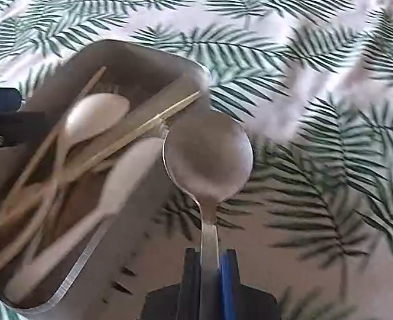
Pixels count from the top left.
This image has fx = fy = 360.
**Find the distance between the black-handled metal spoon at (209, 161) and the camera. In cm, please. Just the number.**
15.2

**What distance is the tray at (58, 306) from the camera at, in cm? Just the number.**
16.9

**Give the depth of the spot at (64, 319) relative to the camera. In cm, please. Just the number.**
18.5

